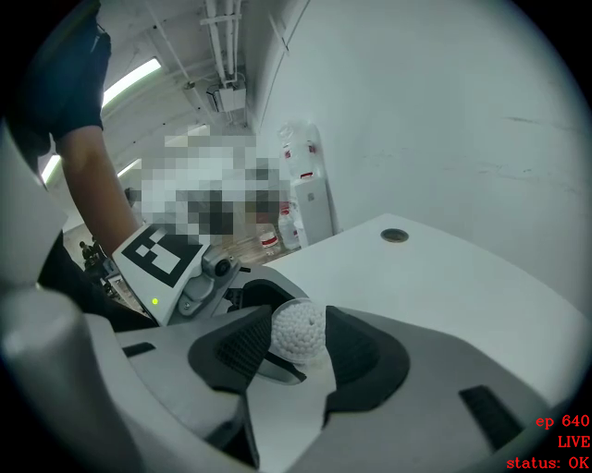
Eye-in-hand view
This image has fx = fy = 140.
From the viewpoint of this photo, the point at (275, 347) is 9.6 cm away.
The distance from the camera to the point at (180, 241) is 10.4 cm.
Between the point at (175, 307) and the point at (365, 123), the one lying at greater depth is the point at (365, 123).
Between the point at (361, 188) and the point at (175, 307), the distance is 92.6 cm.
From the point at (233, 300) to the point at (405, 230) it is 39.9 cm.
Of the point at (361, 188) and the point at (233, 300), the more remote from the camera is the point at (361, 188).
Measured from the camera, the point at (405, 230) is 30.9 cm away.
